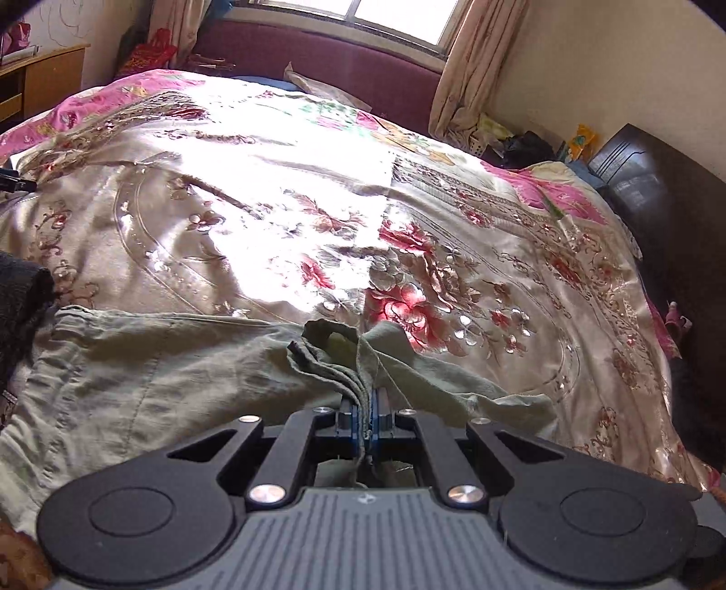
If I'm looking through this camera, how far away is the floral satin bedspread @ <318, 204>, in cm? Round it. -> 48
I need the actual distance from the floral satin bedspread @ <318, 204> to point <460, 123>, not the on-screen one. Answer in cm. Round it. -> 193
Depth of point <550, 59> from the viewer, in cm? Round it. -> 148
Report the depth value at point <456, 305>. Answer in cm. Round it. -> 44
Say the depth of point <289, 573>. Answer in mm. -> 40
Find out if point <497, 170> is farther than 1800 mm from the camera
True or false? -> False
